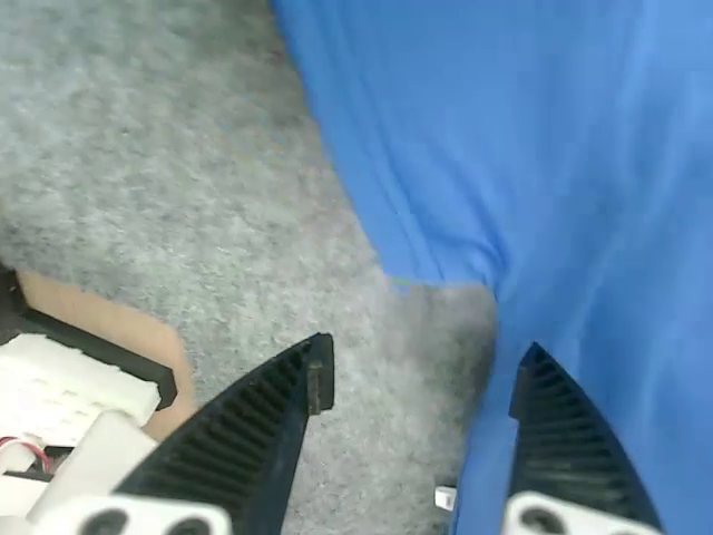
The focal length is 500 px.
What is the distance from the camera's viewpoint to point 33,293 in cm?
18.6

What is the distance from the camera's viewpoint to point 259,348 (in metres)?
0.198

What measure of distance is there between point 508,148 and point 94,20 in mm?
128

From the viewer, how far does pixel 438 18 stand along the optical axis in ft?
0.472

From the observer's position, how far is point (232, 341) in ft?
0.643

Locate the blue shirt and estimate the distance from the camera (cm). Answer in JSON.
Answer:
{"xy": [535, 168], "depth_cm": 16.4}

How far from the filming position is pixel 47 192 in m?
0.167

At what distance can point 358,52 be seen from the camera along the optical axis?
5.85 inches

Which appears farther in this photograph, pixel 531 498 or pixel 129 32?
pixel 129 32

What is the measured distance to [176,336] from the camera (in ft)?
0.640

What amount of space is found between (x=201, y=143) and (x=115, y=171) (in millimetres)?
30

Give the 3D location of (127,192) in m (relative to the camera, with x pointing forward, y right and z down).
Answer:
(0.168, -0.074, -0.023)

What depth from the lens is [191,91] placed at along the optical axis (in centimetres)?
15.4

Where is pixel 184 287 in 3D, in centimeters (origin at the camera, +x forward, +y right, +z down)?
(18.5, -6.1, 0.9)

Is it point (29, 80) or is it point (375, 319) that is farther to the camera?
point (375, 319)

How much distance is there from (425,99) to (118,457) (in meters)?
0.172

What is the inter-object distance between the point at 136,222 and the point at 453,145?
0.109 m

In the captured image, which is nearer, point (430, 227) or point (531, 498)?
point (531, 498)
